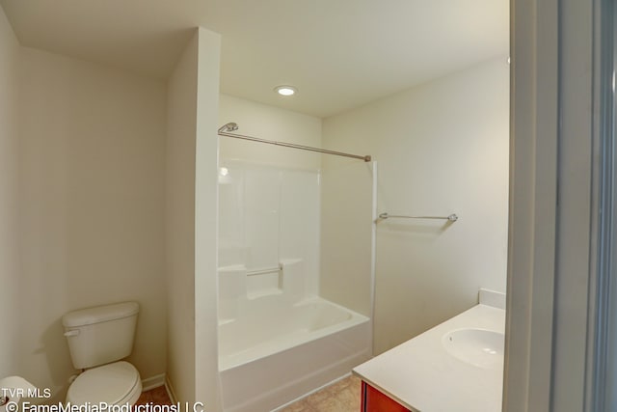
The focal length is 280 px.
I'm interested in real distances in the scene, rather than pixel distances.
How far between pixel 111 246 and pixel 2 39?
1325 mm

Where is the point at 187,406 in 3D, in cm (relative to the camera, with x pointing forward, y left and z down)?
(170, 73, 121)

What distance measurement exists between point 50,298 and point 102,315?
1.17 feet

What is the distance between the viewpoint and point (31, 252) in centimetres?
183

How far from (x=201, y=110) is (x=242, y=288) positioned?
165 cm

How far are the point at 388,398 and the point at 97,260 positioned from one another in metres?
2.12

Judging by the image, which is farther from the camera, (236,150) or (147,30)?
(236,150)

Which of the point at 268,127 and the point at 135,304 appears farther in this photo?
the point at 268,127

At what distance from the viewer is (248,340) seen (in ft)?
8.45

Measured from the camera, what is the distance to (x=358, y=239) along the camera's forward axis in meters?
2.67

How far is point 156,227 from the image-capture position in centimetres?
225

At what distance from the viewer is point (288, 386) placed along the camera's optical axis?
202cm

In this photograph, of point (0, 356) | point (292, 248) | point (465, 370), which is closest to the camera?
point (465, 370)

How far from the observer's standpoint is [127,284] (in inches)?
84.6

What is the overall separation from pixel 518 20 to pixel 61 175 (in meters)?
2.49

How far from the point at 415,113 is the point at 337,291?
1820mm

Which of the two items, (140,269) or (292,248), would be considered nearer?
(140,269)

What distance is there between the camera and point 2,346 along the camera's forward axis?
4.80 feet

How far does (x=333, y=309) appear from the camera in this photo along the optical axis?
112 inches

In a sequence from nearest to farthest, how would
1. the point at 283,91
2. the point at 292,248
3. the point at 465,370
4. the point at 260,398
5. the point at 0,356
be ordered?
the point at 465,370
the point at 0,356
the point at 260,398
the point at 283,91
the point at 292,248

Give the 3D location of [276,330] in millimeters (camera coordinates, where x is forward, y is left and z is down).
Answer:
(2756, 316, 1216)

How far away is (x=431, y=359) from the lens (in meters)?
1.15

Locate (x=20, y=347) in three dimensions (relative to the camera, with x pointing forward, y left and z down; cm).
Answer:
(179, 183, 90)
